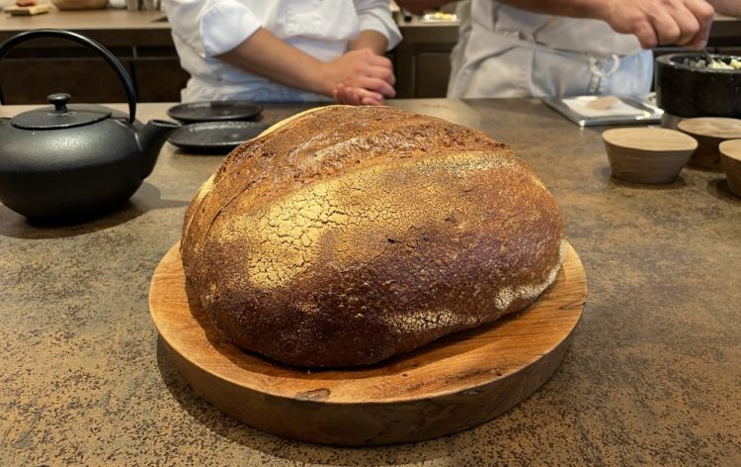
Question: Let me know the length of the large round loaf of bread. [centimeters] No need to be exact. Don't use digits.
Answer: Thirty centimetres.

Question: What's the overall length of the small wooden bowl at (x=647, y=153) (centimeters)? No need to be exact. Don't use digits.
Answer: Ten centimetres.

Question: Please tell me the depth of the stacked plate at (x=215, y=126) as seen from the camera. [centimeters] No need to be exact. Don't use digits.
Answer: One hundred seventeen centimetres.

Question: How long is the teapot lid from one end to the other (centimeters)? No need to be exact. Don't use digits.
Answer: Eleven centimetres.

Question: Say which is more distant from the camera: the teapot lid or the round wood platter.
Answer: The teapot lid.

